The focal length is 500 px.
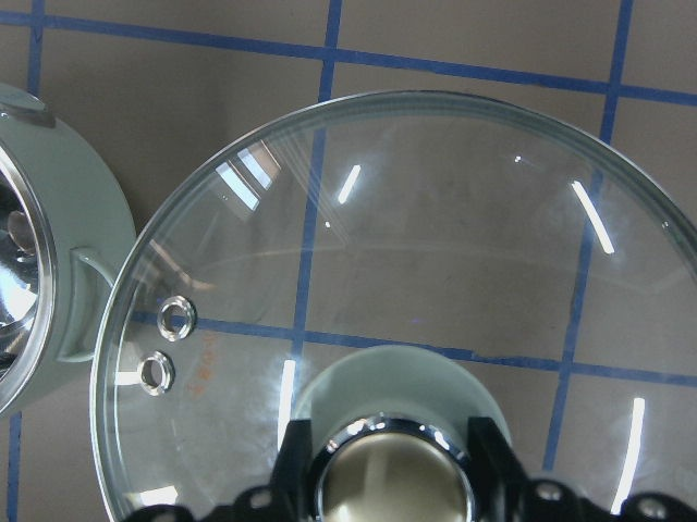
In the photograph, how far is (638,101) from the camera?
1.359 feet

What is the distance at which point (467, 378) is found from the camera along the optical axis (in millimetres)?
157

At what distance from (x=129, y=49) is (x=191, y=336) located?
295 mm

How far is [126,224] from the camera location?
0.383 meters

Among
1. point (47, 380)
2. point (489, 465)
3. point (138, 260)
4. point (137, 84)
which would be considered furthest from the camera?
point (137, 84)

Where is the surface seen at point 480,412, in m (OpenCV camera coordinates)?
(0.038, 0.047, 0.152)

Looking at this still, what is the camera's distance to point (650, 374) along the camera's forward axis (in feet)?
1.186

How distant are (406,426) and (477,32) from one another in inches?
14.46

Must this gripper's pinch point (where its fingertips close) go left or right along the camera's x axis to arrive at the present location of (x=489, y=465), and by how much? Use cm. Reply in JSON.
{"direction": "right", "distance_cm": 2.4}

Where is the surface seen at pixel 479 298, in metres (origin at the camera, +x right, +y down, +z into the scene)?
(0.092, 0.030, 0.373)

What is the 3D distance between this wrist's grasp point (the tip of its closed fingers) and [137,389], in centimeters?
12.4

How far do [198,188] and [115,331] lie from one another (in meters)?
0.069

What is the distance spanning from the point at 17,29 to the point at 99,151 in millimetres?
118

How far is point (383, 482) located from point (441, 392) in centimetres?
3.3

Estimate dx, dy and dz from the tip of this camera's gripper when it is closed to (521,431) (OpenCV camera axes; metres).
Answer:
(0.134, 0.092, 0.279)

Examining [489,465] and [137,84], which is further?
[137,84]

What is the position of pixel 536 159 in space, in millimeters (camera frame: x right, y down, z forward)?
(74, -40, 206)

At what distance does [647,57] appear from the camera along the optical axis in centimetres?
41.0

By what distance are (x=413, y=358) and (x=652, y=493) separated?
0.072 meters

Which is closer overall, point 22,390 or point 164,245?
point 164,245

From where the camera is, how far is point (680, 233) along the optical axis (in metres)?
0.201

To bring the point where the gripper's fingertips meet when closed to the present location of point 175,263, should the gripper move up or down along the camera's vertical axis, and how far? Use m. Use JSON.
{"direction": "up", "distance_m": 0.057}

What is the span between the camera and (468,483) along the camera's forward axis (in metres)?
0.132

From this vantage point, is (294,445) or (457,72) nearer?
(294,445)

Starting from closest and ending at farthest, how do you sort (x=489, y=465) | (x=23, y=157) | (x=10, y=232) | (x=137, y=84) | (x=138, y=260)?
(x=489, y=465) < (x=138, y=260) < (x=23, y=157) < (x=10, y=232) < (x=137, y=84)

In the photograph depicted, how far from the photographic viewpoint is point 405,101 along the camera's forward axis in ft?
0.649

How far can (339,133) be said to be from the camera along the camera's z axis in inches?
8.43
